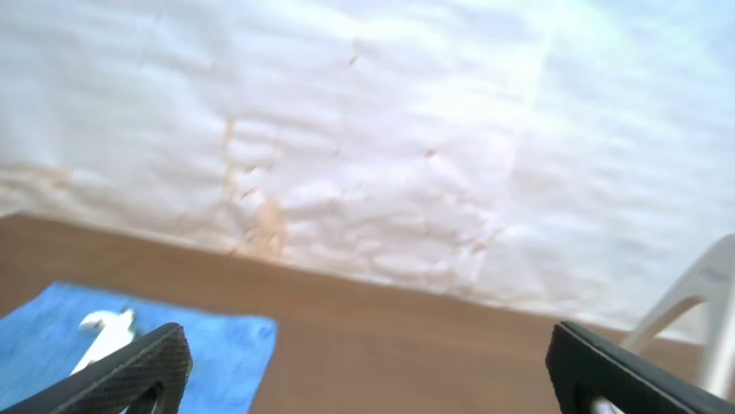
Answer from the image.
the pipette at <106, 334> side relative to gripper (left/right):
left
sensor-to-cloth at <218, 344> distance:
0.452 metres
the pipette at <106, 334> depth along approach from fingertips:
0.208 metres
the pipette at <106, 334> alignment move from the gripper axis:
left by 0.290 metres, down by 0.227 metres
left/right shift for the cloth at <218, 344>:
left by 0.189 metres
